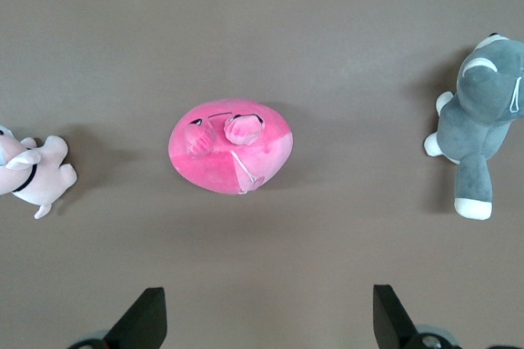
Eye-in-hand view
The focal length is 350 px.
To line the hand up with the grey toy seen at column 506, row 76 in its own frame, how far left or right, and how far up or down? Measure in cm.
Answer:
Right: 29.0 centimetres; up: 13.9 centimetres.
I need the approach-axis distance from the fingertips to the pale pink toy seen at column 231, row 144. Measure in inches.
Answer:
Approximately 12.2 inches.
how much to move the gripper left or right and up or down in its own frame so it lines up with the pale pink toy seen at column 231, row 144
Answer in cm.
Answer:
Left: 6.8 centimetres; up: 5.0 centimetres.
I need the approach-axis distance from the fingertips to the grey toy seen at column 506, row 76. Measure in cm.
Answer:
Approximately 30.5 centimetres.
